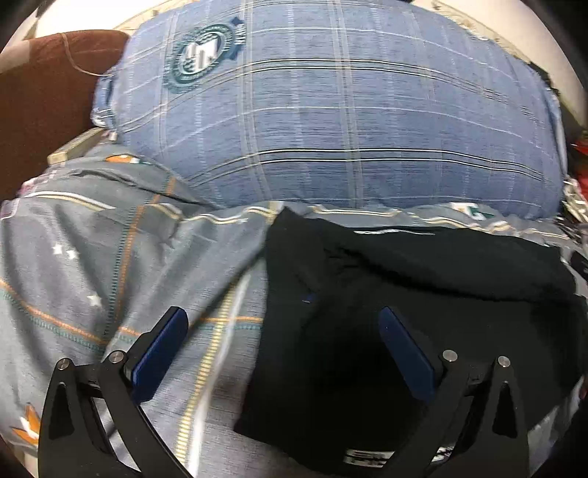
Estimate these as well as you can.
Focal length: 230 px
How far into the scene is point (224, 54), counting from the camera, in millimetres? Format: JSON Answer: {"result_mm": 268}
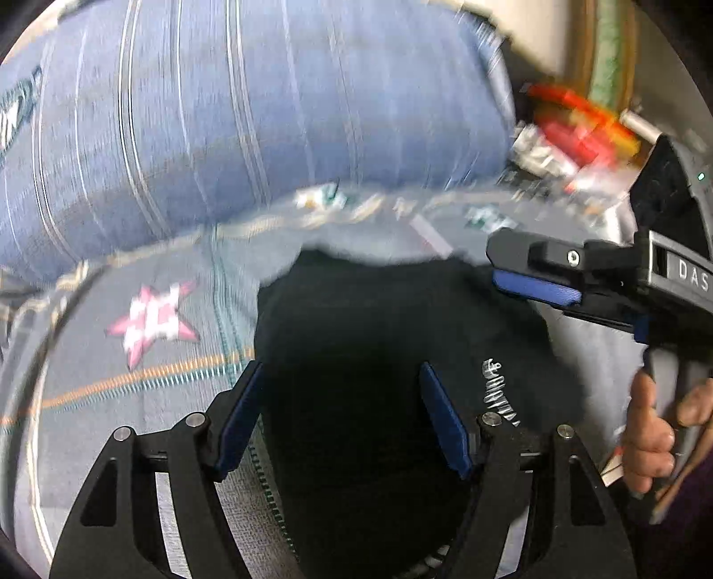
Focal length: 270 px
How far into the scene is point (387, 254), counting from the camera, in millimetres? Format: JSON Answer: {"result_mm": 266}
